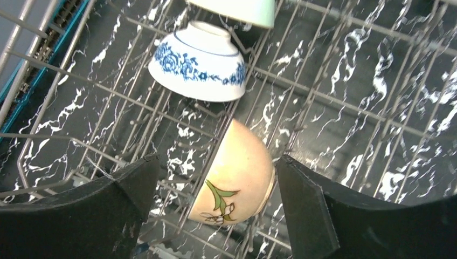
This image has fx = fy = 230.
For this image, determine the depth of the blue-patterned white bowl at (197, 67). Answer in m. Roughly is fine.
The estimated depth of the blue-patterned white bowl at (197, 67) from the camera is 0.23 m.
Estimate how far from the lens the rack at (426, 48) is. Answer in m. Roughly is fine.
The camera is separated from the rack at (426, 48) by 0.33 m.
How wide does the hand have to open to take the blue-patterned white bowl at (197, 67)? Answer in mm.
The blue-patterned white bowl at (197, 67) is approximately 99 mm in width.
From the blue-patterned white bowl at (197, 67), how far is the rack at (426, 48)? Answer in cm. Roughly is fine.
The estimated distance from the rack at (426, 48) to the blue-patterned white bowl at (197, 67) is 33 cm.
